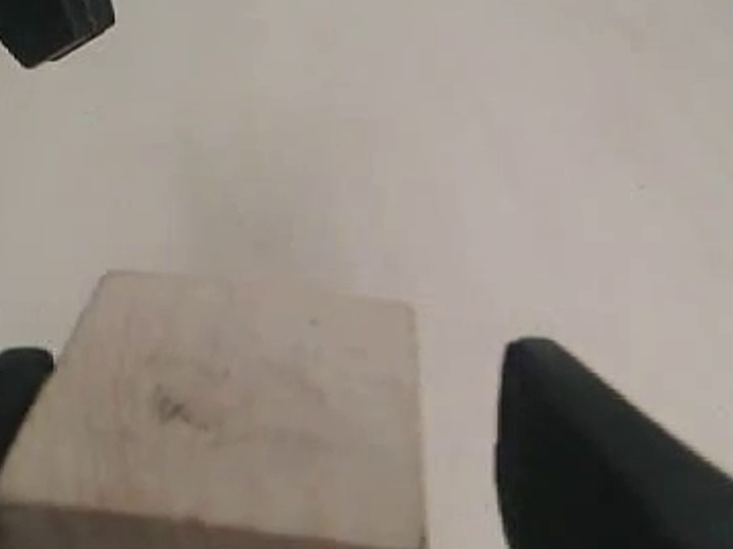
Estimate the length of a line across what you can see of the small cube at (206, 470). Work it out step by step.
Actual size ≈ 3.9 cm
Opposite edges: (3, 470), (422, 470)
Apparent size = 422 - 3 = 419 px
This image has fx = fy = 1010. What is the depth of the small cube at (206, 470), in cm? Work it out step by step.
Distance = focal length * actual size / apparent size = 1010 * 3.9 / 419 = 9.4 cm
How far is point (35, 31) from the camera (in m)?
0.230
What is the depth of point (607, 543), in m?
0.087
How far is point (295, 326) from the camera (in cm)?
10.9
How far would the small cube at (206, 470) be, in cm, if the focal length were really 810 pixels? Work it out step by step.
Distance = focal length * actual size / apparent size = 810 * 3.9 / 419 = 7.5 cm
